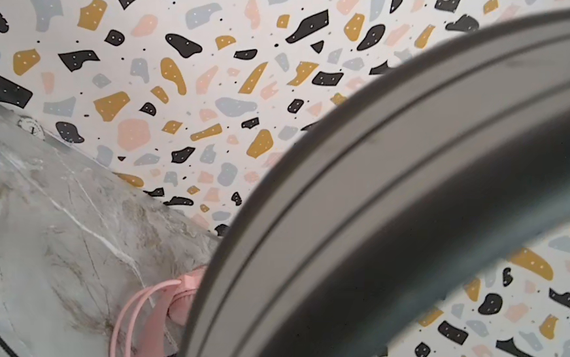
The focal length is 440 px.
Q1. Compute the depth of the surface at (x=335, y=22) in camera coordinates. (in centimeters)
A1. 57.6 centimeters

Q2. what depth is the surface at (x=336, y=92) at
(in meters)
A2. 0.681 meters

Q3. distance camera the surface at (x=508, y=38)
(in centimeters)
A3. 7.1 centimeters

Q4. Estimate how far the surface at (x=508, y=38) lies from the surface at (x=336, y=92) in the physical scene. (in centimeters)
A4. 62.0 centimeters

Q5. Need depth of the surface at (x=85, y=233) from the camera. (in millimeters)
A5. 515 millimeters

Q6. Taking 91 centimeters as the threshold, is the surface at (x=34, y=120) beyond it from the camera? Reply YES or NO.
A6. NO

